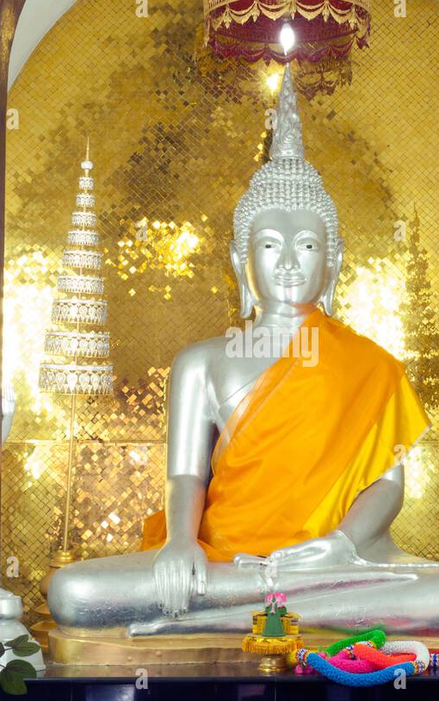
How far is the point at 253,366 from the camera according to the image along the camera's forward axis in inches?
234

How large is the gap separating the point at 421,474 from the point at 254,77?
2087 mm

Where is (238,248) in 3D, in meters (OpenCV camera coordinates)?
(0.09, -0.45, 6.25)

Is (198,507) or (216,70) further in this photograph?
(216,70)

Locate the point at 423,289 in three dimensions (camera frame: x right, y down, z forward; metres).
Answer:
(0.99, -0.29, 6.80)

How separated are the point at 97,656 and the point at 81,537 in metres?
1.64

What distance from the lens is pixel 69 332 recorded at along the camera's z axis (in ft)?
20.8

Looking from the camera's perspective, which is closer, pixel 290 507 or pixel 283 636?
pixel 283 636

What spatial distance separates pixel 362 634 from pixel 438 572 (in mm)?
481

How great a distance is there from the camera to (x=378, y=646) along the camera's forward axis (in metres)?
4.81

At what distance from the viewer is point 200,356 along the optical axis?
5.99 m

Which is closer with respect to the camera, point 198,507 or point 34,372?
point 198,507

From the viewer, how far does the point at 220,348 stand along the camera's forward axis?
6006 mm

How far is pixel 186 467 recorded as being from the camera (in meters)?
5.91

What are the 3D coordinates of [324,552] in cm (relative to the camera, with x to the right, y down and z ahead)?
(40, 78, 539)

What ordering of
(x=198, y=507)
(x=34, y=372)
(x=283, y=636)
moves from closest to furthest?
1. (x=283, y=636)
2. (x=198, y=507)
3. (x=34, y=372)

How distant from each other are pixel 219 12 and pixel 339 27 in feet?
1.98

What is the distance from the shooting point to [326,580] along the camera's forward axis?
17.2 feet

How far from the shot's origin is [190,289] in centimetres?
680

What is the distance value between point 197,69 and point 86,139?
0.64m

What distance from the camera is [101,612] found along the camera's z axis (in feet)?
17.1

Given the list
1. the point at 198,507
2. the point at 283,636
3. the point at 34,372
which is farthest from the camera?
the point at 34,372

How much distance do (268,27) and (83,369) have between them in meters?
1.78
